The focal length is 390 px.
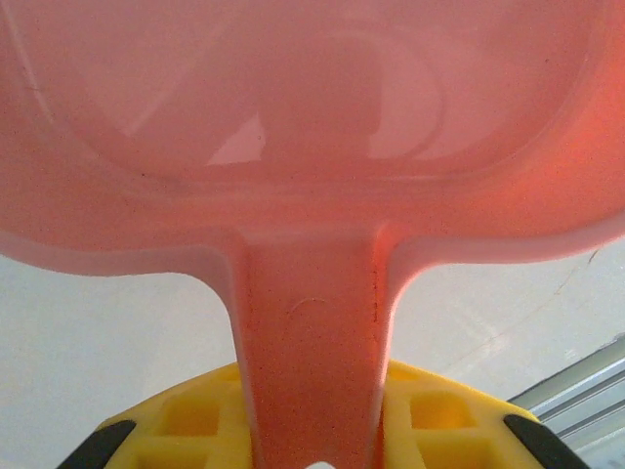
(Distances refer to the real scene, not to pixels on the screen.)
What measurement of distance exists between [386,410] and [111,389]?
16.5 centimetres

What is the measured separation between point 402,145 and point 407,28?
0.023m

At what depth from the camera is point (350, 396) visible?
67mm

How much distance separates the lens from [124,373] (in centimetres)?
17.9

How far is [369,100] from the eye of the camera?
81 mm

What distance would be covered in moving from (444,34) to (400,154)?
26mm

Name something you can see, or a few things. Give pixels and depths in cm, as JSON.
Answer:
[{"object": "pink dustpan", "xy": [312, 147], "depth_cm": 8.2}]

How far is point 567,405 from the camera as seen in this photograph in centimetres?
22.4

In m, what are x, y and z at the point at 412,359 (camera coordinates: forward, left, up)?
(0.189, -0.049, -0.062)

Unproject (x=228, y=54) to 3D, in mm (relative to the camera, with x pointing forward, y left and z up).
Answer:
(78, 17, 37)

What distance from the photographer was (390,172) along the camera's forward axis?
83 millimetres

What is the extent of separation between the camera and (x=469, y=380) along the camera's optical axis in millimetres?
203

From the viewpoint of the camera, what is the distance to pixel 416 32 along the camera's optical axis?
79 mm

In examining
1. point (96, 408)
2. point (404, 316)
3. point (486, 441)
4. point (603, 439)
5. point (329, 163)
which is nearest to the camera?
point (486, 441)

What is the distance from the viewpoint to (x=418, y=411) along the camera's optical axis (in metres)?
0.071

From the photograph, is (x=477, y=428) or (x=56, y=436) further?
(x=56, y=436)

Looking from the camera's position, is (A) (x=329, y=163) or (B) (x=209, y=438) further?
(A) (x=329, y=163)

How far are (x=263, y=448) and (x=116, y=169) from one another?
0.063 m
